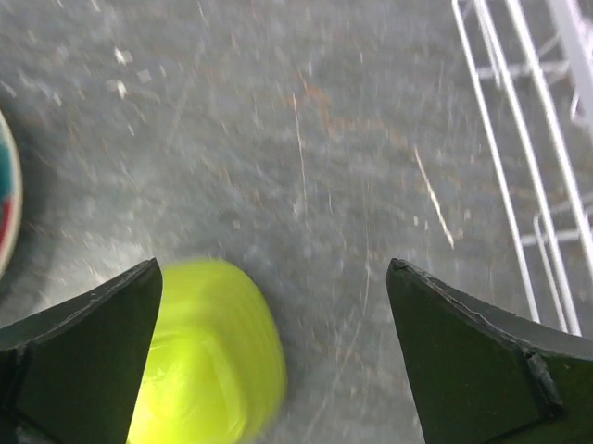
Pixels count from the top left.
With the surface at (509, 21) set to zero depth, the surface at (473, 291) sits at -48mm.
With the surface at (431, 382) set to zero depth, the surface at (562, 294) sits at 148mm.
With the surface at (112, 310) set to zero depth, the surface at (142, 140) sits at 154mm.
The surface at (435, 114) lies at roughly 279mm from the camera.
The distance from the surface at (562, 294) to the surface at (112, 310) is 267mm.
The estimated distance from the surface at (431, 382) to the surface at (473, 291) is 161mm.
